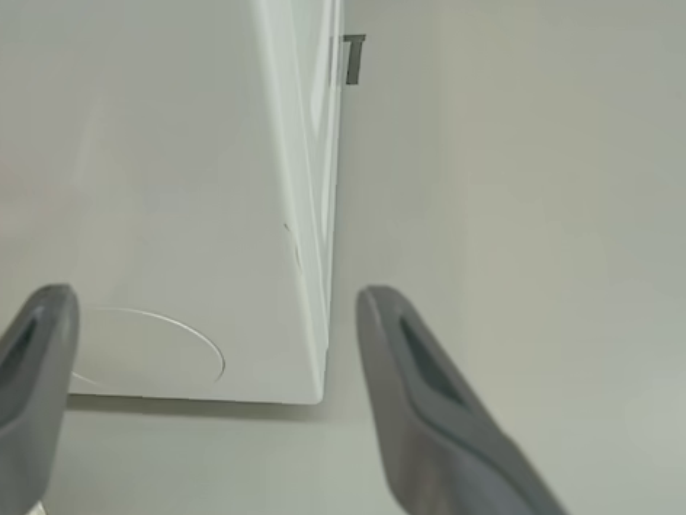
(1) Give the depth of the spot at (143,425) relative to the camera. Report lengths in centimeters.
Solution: 48.3 cm.
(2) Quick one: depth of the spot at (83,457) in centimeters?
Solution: 46.6 cm.
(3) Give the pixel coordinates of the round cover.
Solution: (160,352)
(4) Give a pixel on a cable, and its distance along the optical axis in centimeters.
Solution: No cable in this image.
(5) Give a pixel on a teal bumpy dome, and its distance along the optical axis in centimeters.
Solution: Teal bumpy dome not found.
